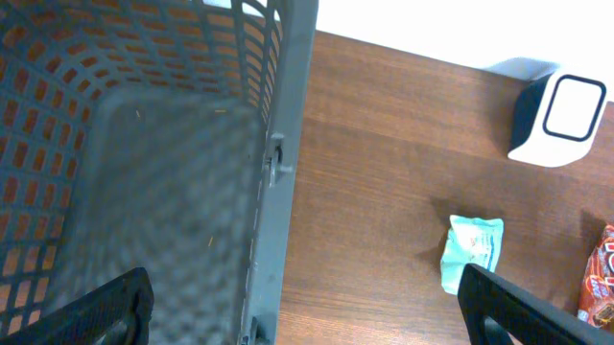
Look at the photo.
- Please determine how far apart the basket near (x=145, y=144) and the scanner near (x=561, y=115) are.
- 58.4 cm
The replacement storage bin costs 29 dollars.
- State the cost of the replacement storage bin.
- 29 dollars
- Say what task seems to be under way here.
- The gripper seems to be picking up small items from a wooden surface, perhaps to put them in the basket.
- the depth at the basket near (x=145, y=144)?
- 43.4 cm
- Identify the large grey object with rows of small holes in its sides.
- A plastic basket
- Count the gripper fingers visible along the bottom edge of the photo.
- There are two gripper fingers visible.
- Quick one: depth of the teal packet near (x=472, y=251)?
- 43.6 cm
